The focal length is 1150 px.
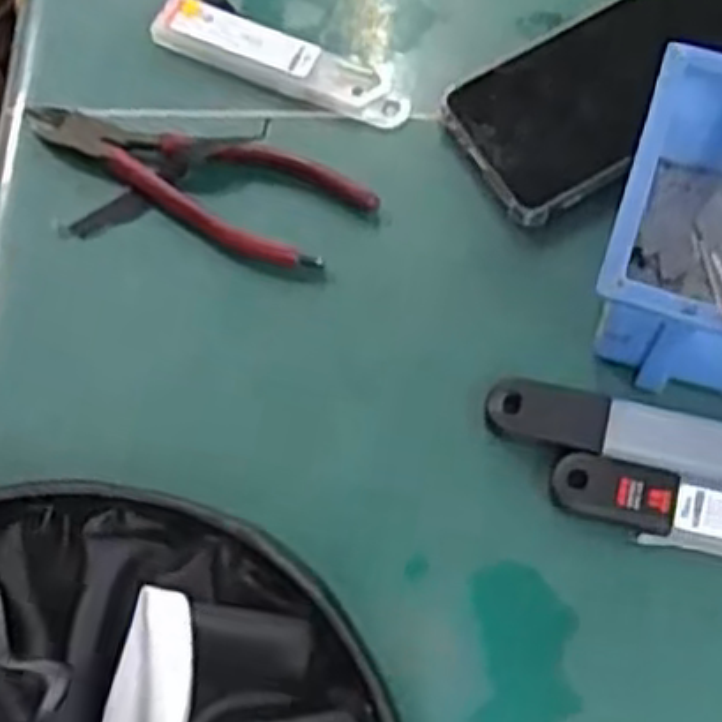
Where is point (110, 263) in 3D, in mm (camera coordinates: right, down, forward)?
(-112, -43, 520)

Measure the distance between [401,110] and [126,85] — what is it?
13.0 centimetres

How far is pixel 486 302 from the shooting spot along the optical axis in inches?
19.76

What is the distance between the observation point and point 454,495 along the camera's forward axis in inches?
18.43

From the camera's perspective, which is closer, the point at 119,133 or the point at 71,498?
the point at 71,498

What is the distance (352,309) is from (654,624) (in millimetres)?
184

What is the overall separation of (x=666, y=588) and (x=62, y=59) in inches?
14.40

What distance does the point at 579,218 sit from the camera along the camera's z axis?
0.51 meters

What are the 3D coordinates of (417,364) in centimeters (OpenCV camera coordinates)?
(2.4, 0.2, 49.3)

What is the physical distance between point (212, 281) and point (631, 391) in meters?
0.19

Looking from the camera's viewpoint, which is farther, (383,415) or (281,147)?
(281,147)

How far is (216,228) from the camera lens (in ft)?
1.69

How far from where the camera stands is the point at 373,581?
0.46m

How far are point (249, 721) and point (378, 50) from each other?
0.33 meters

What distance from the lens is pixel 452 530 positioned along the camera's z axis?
1.514 ft

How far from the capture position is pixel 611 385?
47.9cm

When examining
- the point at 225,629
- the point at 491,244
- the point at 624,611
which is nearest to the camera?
the point at 225,629

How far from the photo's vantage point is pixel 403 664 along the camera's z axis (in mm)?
446

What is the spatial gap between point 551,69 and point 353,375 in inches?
6.82

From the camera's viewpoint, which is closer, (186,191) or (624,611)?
(624,611)

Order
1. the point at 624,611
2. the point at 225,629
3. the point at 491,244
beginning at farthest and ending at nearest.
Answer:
the point at 491,244 > the point at 624,611 > the point at 225,629

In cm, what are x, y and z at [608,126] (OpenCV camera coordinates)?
(11.1, -10.5, 51.3)

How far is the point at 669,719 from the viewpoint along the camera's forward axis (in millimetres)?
430
